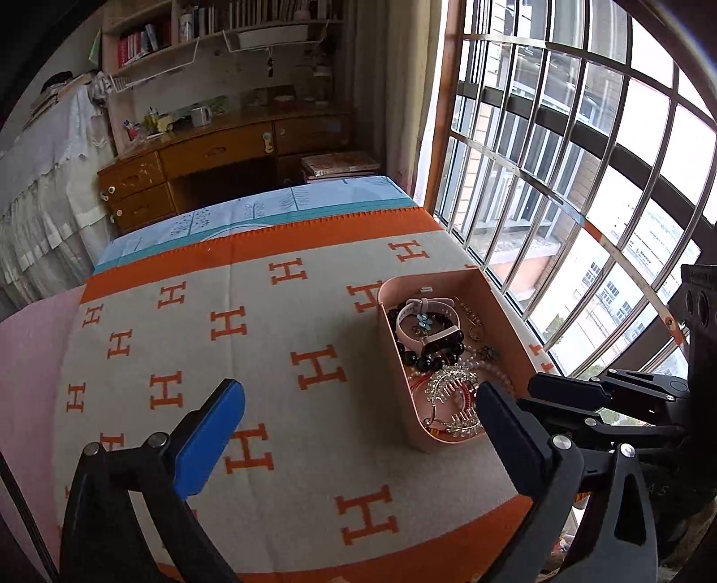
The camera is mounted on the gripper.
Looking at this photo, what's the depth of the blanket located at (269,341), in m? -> About 0.285 m.
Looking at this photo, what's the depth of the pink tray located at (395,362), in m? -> About 0.233 m.
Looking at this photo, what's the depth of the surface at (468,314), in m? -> About 0.310 m.
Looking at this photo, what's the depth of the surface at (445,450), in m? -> About 0.212 m.
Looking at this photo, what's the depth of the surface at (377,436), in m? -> About 0.223 m.
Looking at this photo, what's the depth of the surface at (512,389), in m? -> About 0.242 m.
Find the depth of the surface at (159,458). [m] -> About 0.056 m.
